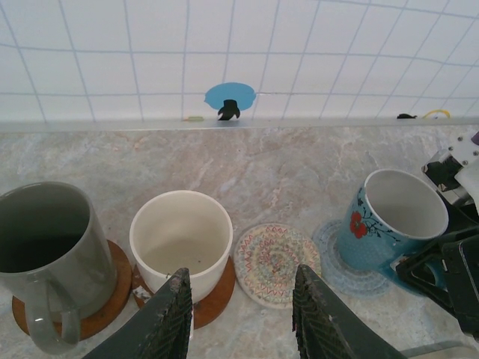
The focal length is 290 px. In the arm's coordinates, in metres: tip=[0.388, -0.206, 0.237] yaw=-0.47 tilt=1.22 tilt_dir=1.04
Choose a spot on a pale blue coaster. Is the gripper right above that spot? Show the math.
Pale blue coaster: pixel (328, 241)
Spot straight below the gripper: below the image
Error right in the image ≈ 0.145 m
Error up in the image ≈ 0.153 m
Image right, in the arm's axes = (cos(yaw), sin(yaw)) = (cos(-0.47), sin(-0.47)) = (0.892, -0.453)
Image up, in the arm's axes = (-sin(yaw), cos(yaw)) = (0.453, 0.892)
Move = error right · image right + error up · image up = 0.145 · (0.892, -0.453) + 0.153 · (0.453, 0.892) = (0.199, 0.071) m
Target = tip + move = (0.388, -0.206) + (0.199, 0.071) = (0.587, -0.135) m
Length of the move = √(0.199² + 0.071²) = 0.211 m
Lined up (within 0.02 m)? 0.211 ≥ 0.02, so no
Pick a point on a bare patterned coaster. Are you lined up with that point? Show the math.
Bare patterned coaster: pixel (272, 255)
Spot straight below the gripper: below the image
Error right in the image ≈ 0.071 m
Error up in the image ≈ 0.129 m
Image right, in the arm's axes = (cos(yaw), sin(yaw)) = (cos(-0.47), sin(-0.47)) = (0.892, -0.453)
Image up, in the arm's axes = (-sin(yaw), cos(yaw)) = (0.453, 0.892)
Move = error right · image right + error up · image up = 0.071 · (0.892, -0.453) + 0.129 · (0.453, 0.892) = (0.122, 0.083) m
Target = tip + move = (0.388, -0.206) + (0.122, 0.083) = (0.510, -0.123) m
Length of the move = √(0.122² + 0.083²) = 0.148 m
Lined up (within 0.02 m)? 0.148 ≥ 0.02, so no
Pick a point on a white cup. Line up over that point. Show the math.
White cup: pixel (179, 235)
Spot straight below the gripper: below the image
Error right in the image ≈ -0.037 m
Error up in the image ≈ 0.118 m
Image right, in the arm's axes = (cos(yaw), sin(yaw)) = (cos(-0.47), sin(-0.47)) = (0.892, -0.453)
Image up, in the arm's axes = (-sin(yaw), cos(yaw)) = (0.453, 0.892)
Move = error right · image right + error up · image up = -0.037 · (0.892, -0.453) + 0.118 · (0.453, 0.892) = (0.020, 0.122) m
Target = tip + move = (0.388, -0.206) + (0.020, 0.122) = (0.408, -0.084) m
Length of the move = √(0.020² + 0.122²) = 0.124 m
Lined up already (within 0.02 m)? 0.124 ≥ 0.02, so no
